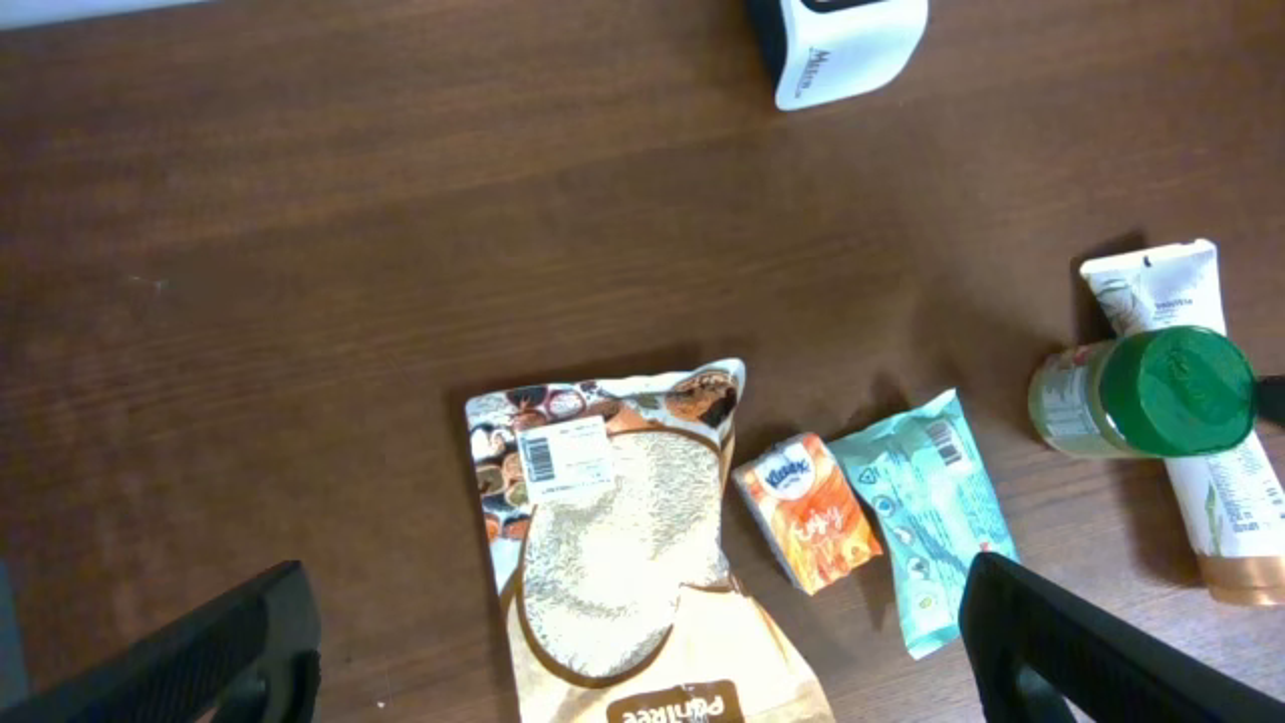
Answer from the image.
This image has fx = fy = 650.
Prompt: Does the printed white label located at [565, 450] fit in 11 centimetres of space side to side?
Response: yes

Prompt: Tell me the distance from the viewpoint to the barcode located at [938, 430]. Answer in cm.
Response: Approximately 36.1 centimetres.

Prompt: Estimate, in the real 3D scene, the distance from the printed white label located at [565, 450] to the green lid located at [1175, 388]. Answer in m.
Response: Around 0.312 metres, point to point.

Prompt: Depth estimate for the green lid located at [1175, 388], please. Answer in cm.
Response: I'd say 32.1 centimetres.

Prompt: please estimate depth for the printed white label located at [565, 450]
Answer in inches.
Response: Roughly 14.1 inches.

